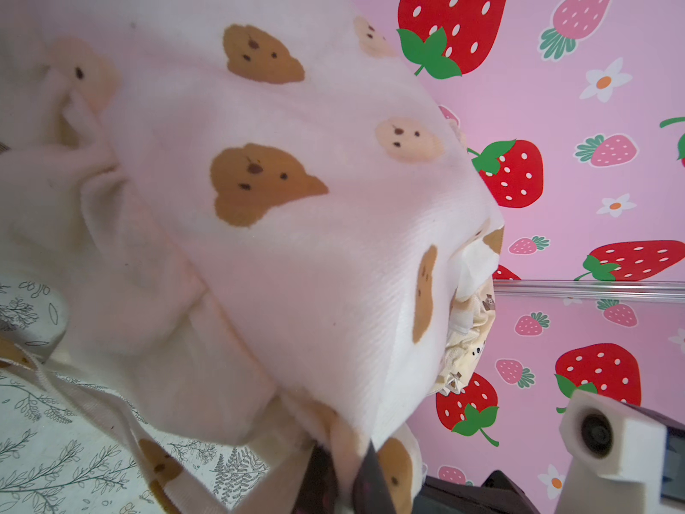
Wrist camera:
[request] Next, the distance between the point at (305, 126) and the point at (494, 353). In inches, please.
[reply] 34
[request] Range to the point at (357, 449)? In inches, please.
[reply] 3
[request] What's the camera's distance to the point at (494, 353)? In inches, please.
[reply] 32
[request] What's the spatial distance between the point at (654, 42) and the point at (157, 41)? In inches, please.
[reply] 25
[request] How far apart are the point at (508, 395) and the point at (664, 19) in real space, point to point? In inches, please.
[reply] 29
